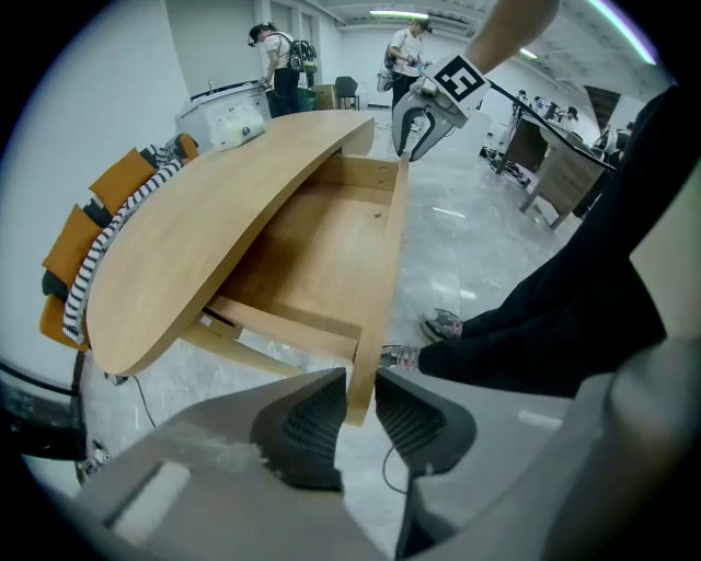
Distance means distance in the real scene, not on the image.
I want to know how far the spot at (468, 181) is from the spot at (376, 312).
164.5 cm or so.
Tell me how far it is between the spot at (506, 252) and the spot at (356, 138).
approx 95.4 cm
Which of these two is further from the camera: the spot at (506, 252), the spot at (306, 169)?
The spot at (506, 252) is farther.
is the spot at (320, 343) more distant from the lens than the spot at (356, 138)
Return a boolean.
False
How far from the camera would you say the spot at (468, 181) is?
It's roughly 111.5 cm from the lens.
